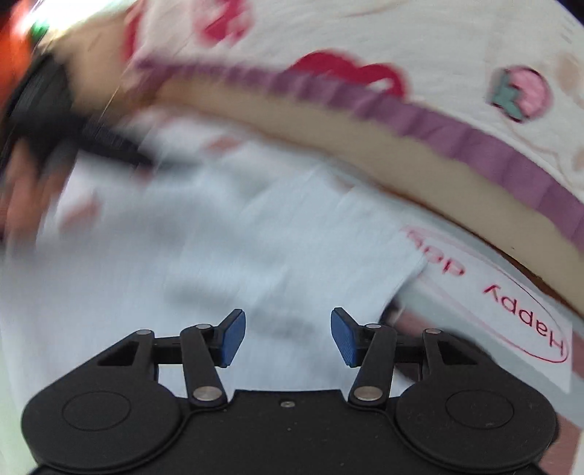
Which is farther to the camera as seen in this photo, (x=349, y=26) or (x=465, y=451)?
(x=349, y=26)

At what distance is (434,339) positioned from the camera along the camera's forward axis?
0.266 feet

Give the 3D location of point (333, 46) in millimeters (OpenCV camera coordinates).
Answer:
(58, -273, 288)

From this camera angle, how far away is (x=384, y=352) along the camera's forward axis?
75 mm

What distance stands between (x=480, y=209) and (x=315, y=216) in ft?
0.674

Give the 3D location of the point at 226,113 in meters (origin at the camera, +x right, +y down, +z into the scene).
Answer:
(-0.130, -0.290, 0.512)

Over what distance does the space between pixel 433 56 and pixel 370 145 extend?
0.155 meters

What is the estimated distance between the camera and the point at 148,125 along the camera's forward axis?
0.539 metres

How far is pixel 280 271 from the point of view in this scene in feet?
0.811

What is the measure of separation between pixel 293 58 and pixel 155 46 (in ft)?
1.357

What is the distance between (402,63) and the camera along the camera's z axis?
0.806 ft

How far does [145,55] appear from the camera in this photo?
466 mm

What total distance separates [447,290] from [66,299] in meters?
0.385

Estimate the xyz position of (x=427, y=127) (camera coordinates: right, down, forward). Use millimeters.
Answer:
(163, -147, 271)

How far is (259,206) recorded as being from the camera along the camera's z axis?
31.6 cm

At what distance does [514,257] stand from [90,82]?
3.650 ft

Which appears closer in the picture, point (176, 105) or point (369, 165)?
point (369, 165)

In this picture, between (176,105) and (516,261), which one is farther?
(176,105)

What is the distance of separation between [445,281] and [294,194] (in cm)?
20.5

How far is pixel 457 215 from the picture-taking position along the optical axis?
0.302 metres

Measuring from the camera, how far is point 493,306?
229 millimetres

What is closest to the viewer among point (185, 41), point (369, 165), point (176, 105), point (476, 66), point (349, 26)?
point (476, 66)

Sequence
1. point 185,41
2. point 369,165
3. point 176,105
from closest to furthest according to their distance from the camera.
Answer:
point 369,165 → point 185,41 → point 176,105
